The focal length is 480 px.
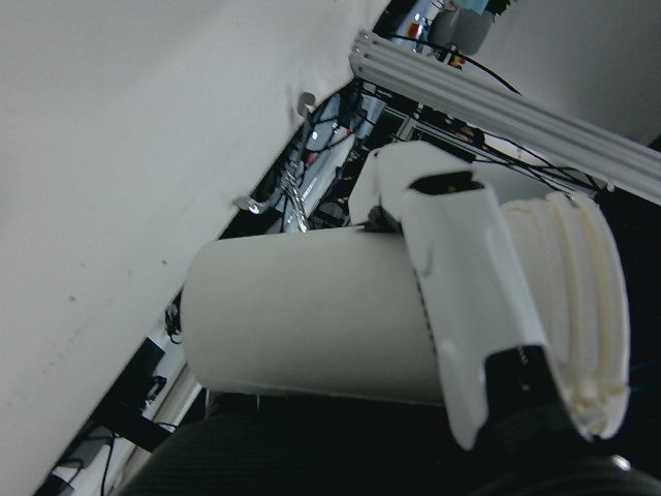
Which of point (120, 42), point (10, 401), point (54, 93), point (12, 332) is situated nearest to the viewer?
point (54, 93)

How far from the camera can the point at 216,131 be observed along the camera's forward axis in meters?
0.44

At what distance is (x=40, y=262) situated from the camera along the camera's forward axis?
302 millimetres

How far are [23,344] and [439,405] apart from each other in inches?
12.36

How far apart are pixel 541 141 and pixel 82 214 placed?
57.0 centimetres

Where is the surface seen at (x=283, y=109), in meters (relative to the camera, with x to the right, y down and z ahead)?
(-0.057, -0.168, 0.566)

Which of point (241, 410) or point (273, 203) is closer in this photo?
point (241, 410)

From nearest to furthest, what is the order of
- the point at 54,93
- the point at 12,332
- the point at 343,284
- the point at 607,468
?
1. the point at 607,468
2. the point at 343,284
3. the point at 54,93
4. the point at 12,332

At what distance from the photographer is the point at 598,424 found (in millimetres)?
97

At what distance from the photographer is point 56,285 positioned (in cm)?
32.6

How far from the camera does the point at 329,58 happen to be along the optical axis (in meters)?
0.64

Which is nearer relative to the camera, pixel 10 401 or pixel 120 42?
pixel 120 42

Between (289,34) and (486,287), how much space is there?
464 mm

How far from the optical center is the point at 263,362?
0.12 m

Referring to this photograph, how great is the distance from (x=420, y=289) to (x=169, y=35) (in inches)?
11.49

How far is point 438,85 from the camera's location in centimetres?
67.9

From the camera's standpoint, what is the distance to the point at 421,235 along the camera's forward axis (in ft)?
0.31

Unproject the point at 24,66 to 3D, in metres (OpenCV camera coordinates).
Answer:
(-0.146, -0.088, 0.227)

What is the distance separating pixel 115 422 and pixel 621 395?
59.9cm

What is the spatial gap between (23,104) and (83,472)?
636 millimetres

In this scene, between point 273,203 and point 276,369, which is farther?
point 273,203

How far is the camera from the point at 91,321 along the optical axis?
1.269ft

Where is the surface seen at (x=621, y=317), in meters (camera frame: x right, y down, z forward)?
(0.057, 0.013, 0.094)
